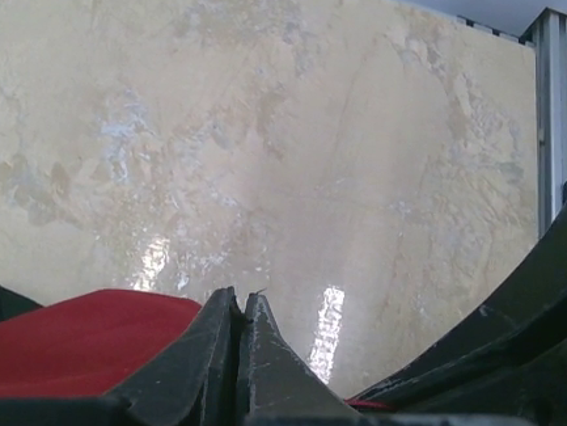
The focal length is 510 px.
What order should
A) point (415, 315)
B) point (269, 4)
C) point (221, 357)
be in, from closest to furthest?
point (221, 357), point (415, 315), point (269, 4)

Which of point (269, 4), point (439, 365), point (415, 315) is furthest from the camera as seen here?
point (269, 4)

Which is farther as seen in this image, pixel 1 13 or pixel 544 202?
pixel 544 202

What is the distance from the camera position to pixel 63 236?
0.34 m

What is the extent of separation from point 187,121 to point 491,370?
302mm

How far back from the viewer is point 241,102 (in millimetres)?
410

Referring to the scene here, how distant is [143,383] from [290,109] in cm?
35.6

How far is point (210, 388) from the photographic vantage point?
0.263ft

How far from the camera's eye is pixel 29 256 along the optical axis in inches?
12.85

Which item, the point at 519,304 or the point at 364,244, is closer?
the point at 519,304

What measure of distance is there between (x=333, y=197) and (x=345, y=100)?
93 millimetres

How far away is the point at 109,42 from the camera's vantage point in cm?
40.4

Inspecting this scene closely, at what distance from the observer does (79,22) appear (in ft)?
1.33

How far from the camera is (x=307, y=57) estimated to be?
44.4 cm

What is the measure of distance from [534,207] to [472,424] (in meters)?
0.45

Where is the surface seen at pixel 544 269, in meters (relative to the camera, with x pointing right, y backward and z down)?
(0.070, -0.138, 0.015)

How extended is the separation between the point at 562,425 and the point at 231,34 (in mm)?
389

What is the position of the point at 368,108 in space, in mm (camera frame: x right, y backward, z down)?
(72, -437, -89)

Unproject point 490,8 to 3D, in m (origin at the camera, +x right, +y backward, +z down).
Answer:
(0.212, -0.529, -0.210)

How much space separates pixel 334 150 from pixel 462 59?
175mm

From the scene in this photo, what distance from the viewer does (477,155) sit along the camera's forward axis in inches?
17.47

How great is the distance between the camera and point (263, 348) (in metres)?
0.10
